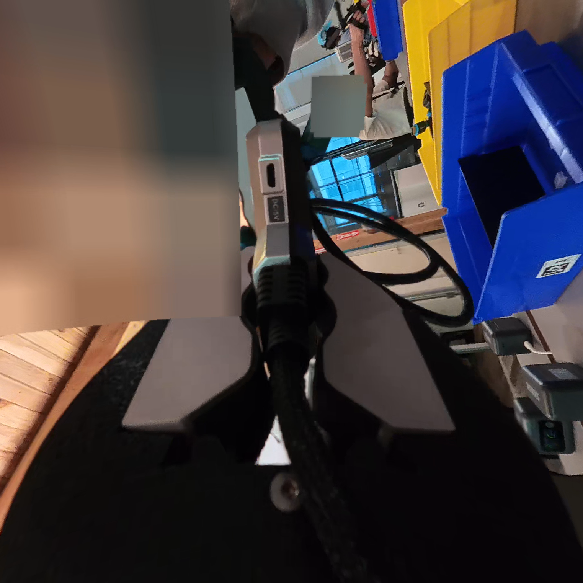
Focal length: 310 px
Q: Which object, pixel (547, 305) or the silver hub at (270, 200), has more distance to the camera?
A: Pixel (547, 305), I'd say.
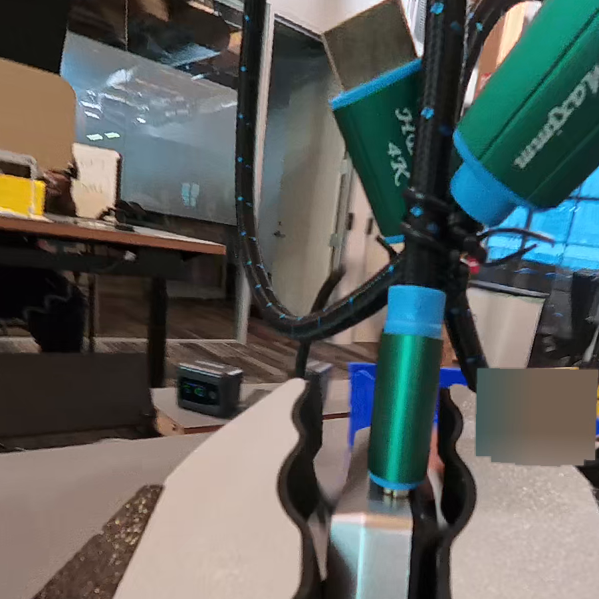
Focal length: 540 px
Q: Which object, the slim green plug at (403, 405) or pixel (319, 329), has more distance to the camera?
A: Pixel (319, 329), I'd say.
